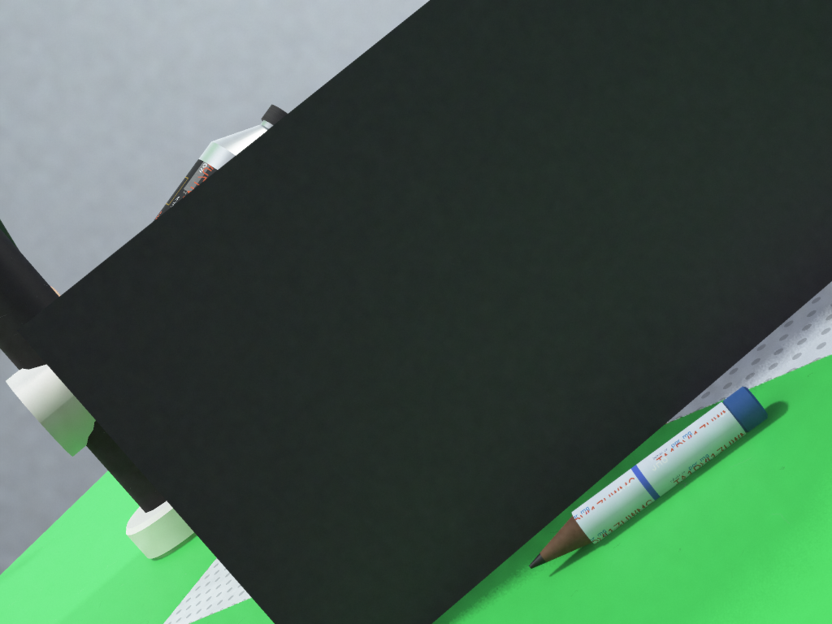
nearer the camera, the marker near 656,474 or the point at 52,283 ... the marker near 656,474
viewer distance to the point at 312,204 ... 55 centimetres
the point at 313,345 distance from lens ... 56 centimetres
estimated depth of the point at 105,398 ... 54 centimetres
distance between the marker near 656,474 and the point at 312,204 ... 19 centimetres
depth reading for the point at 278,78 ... 343 centimetres
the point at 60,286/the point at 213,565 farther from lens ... the point at 60,286
